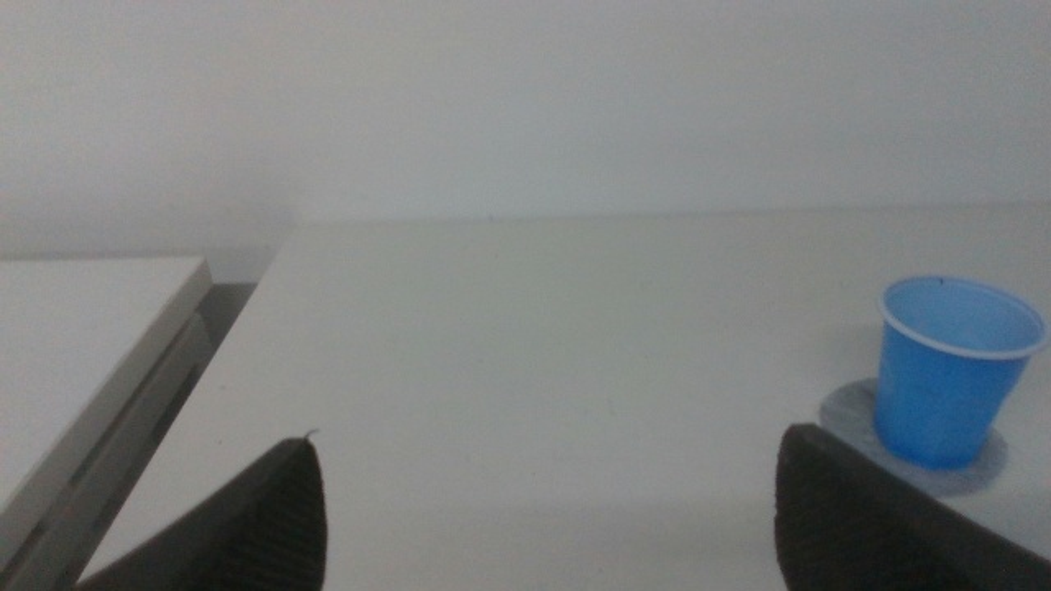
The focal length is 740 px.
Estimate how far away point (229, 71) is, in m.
0.57
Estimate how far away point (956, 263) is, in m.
0.55
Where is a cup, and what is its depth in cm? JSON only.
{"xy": [953, 373], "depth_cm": 32.2}
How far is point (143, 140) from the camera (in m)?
0.60
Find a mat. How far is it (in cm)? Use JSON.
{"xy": [849, 407], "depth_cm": 40.6}
